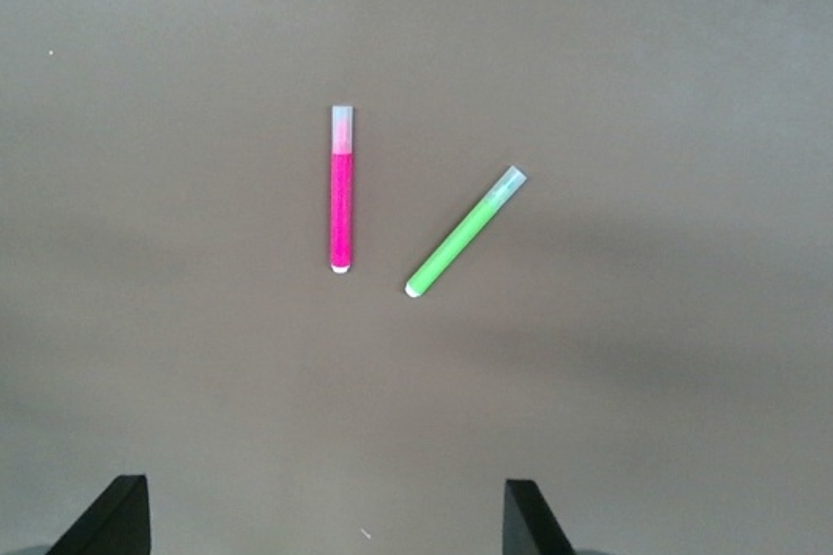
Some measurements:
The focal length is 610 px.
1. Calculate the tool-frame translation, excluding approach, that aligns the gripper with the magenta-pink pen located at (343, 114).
left by 0.009 m; up by 0.146 m
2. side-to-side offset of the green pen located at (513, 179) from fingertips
right by 0.123 m
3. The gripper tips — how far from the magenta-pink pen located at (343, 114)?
0.349 m
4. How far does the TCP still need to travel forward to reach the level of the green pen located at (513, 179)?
0.318 m
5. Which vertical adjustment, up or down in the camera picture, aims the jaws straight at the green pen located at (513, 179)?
up
